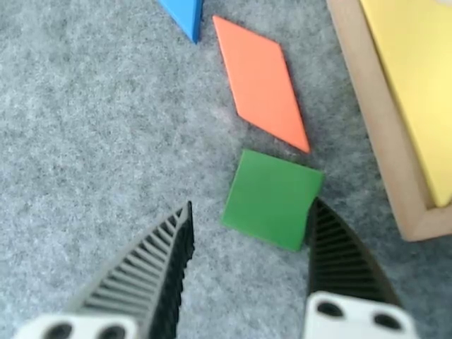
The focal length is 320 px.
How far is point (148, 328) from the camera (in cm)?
7.1
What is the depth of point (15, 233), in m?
0.182
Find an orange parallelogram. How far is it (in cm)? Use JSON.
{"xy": [261, 81], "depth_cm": 13.8}
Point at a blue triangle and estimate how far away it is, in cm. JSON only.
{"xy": [183, 13], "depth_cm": 14.9}
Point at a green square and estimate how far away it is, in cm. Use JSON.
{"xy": [272, 199], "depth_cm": 13.5}
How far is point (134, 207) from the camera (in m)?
0.163
